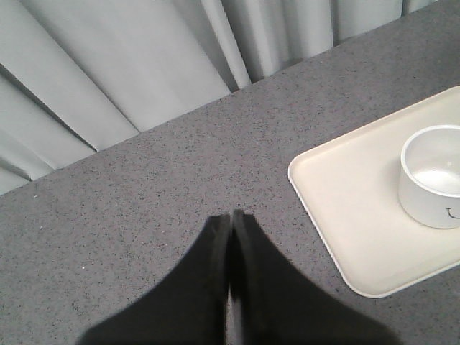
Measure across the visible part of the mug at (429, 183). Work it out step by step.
Real size ≈ 11.3 cm
Opposite edges: (429, 127), (429, 225)
Size in the image = 225 - 127 = 98 px
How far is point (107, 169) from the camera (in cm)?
64.5
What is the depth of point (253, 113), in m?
0.625
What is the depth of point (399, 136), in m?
0.507
